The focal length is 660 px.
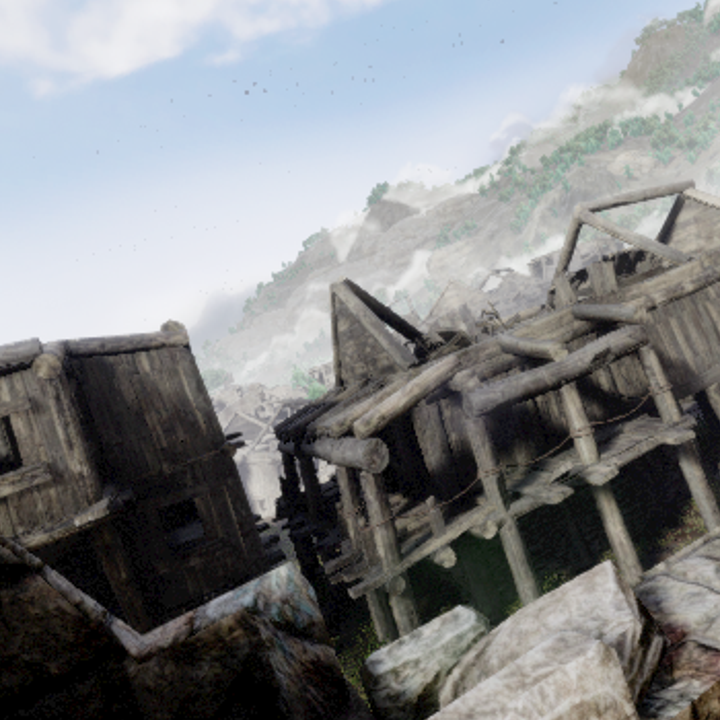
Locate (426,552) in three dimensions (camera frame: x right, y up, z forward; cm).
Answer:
(134, -346, 1267)

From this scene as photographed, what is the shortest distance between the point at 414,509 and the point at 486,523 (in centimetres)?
312

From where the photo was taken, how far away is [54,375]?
12.3 m

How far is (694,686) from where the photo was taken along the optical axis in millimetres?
2106

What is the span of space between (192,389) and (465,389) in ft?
19.6

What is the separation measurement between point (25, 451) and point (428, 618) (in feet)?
31.0

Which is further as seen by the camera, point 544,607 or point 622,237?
point 622,237

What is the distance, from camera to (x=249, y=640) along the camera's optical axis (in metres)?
2.43

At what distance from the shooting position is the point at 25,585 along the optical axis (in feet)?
7.28

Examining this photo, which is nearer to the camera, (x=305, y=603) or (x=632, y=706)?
(x=632, y=706)

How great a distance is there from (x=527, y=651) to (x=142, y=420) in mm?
13549

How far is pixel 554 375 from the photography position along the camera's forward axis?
13.6 metres

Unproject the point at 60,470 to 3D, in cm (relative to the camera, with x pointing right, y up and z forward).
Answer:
(-485, -172, 1225)

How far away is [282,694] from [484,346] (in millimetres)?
13965

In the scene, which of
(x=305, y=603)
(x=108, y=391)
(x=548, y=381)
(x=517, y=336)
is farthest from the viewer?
(x=517, y=336)

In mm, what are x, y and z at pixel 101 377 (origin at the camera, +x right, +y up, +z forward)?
(-5184, -234, 14768)

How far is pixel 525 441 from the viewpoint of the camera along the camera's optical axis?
15.8 m

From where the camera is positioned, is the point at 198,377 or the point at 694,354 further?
the point at 694,354

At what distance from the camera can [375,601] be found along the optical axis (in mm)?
14965

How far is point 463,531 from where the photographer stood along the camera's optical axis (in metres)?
13.0

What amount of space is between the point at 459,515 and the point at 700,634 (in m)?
12.4

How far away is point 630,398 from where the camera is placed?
15.7 m

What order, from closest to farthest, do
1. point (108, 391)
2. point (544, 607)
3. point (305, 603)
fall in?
1. point (544, 607)
2. point (305, 603)
3. point (108, 391)
